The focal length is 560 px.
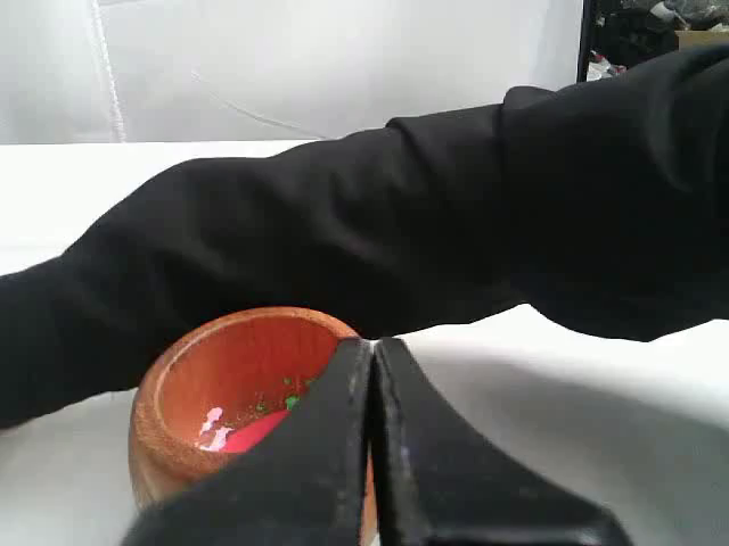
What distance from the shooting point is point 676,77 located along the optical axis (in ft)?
0.720

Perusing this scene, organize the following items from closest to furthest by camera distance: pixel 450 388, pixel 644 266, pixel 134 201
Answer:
pixel 644 266, pixel 134 201, pixel 450 388

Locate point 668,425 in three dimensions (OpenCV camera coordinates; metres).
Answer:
(0.178, 0.103, 0.332)

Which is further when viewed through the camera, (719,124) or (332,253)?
(332,253)

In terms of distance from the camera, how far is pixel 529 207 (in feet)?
0.799

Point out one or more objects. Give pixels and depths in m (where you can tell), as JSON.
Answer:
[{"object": "mortar", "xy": [229, 393]}, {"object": "sleeve", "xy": [376, 239], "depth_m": 0.256}]

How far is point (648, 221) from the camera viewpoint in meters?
0.220

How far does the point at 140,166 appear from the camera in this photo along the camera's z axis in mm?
645

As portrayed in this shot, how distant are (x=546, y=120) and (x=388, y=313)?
111 millimetres

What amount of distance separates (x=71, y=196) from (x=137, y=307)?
0.400m

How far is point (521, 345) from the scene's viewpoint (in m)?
0.391

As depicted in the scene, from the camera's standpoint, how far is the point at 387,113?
2.541ft

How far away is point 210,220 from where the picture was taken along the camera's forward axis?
0.252 metres

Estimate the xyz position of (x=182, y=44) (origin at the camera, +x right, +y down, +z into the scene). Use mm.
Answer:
(-237, -269, 742)

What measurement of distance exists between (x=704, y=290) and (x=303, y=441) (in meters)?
0.208

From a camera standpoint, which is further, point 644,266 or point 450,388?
point 450,388

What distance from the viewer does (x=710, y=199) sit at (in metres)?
0.205
